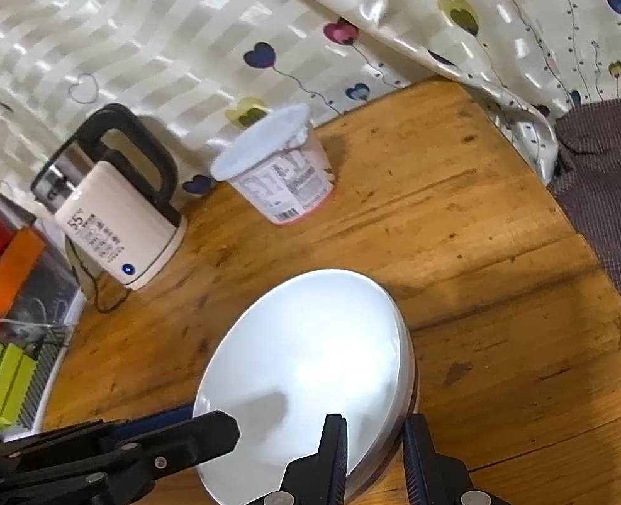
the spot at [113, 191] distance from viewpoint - 0.484 meters
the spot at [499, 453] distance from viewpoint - 0.151 meters
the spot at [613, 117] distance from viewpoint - 0.427 meters
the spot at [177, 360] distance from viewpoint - 0.360 meters
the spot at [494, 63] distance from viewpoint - 0.498 meters
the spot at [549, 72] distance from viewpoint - 0.468 meters
